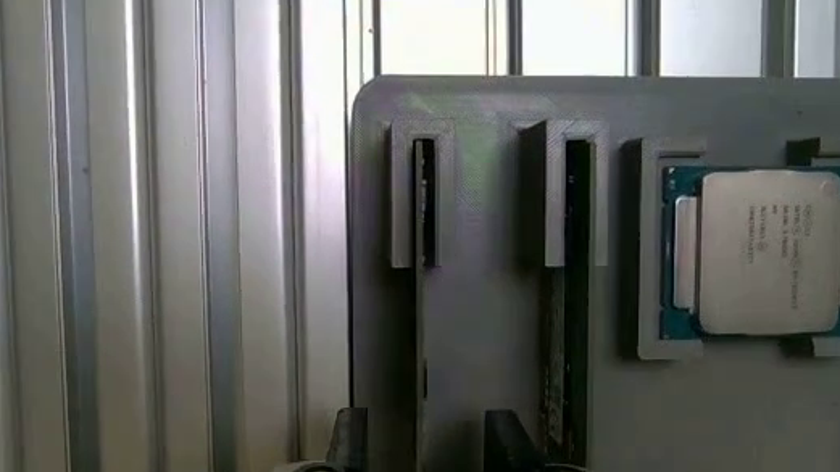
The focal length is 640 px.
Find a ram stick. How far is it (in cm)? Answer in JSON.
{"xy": [423, 256], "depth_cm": 15.3}
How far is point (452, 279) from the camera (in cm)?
17.2
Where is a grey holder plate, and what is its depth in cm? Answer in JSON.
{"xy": [490, 111], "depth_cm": 17.0}
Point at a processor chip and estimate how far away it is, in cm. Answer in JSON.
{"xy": [755, 252], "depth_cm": 16.0}
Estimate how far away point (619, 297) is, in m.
0.17
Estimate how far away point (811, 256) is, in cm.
16.1
